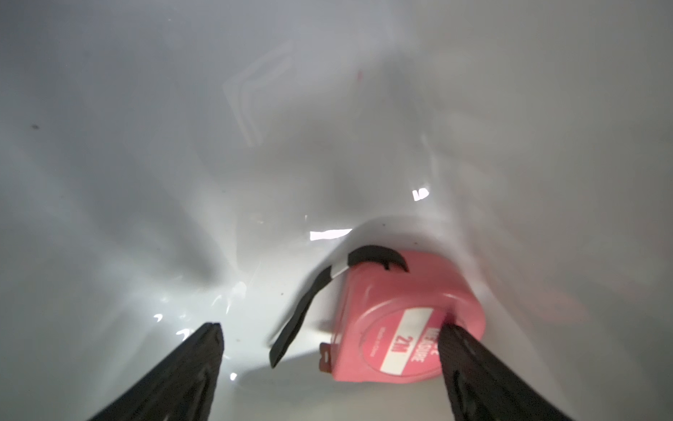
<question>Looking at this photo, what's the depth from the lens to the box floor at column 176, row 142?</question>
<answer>3.0in.</answer>
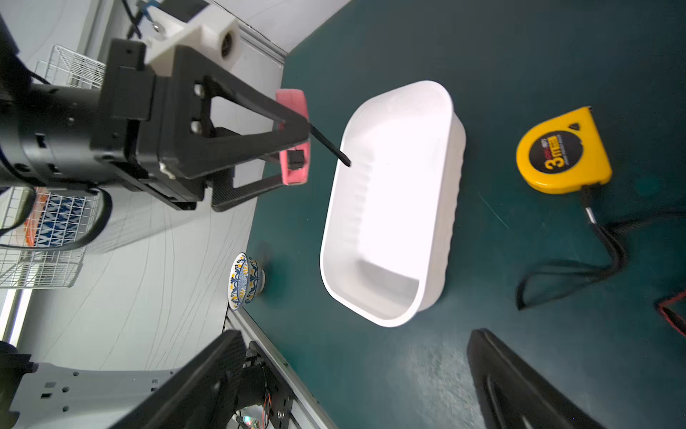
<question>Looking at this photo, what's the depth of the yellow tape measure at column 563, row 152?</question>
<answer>7.7in.</answer>
